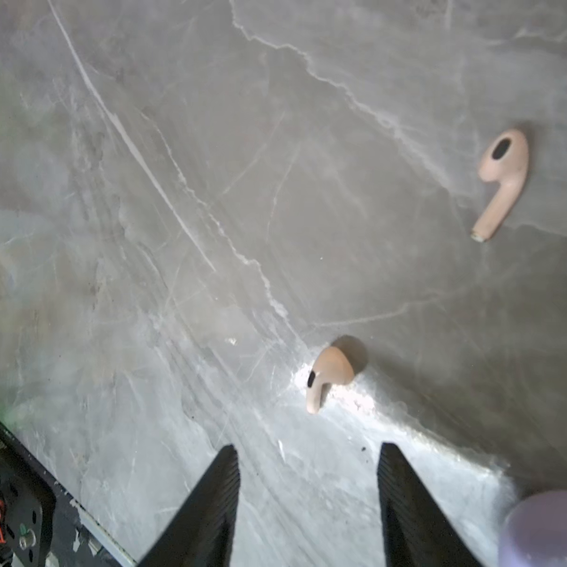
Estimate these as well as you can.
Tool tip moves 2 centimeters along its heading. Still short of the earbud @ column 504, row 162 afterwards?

yes

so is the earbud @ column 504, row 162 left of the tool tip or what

no

